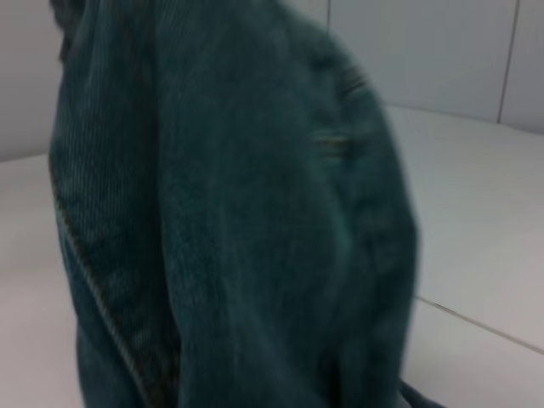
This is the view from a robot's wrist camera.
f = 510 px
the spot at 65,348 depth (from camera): 34 cm.
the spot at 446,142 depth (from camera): 82 cm.
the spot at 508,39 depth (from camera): 85 cm.
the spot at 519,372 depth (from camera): 32 cm.
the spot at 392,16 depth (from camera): 97 cm.
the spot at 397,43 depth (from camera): 98 cm.
